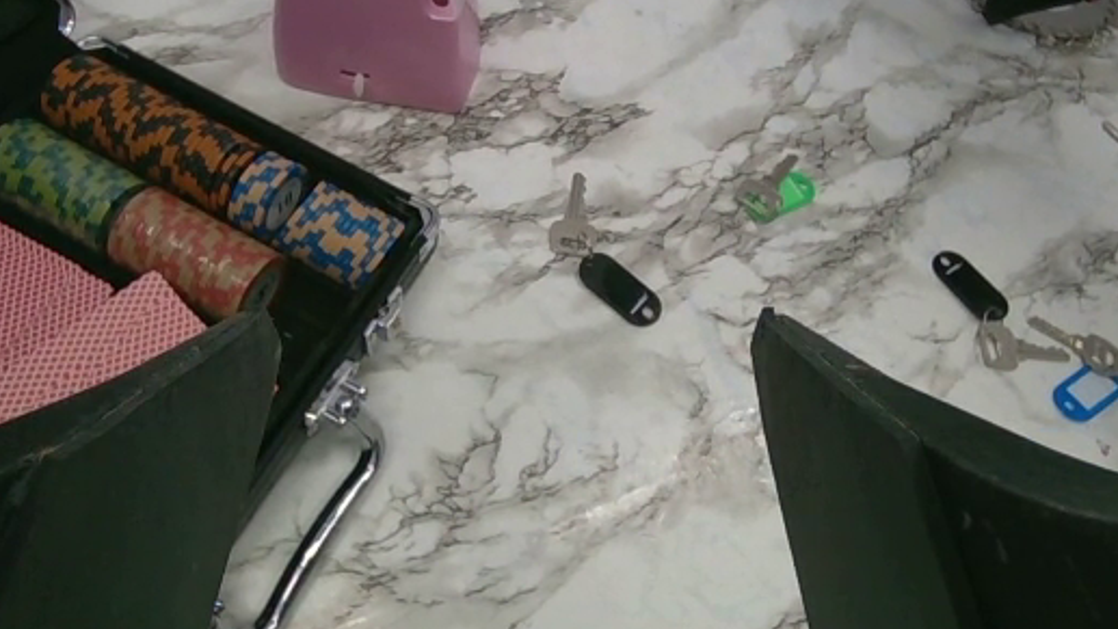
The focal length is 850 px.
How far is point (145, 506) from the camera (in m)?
0.102
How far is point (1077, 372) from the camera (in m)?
0.455
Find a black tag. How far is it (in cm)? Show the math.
Position in the image: (954, 269)
Edges: (938, 255), (1003, 319)
Size in pixels = √((1003 - 938)² + (319 - 255)²) = 91 px
True size ≈ 4.8 cm
Depth = focal length × true size / size in pixels = 850 × 4.8 / 91 = 44.8 cm
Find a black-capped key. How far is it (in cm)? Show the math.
Position in the image: (608, 279)
Edges: (583, 259), (656, 319)
Size in pixels = √((656 - 583)² + (319 - 259)²) = 94 px
True size ≈ 4.9 cm
Depth = focal length × true size / size in pixels = 850 × 4.9 / 94 = 44.3 cm
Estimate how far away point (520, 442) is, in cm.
38.9
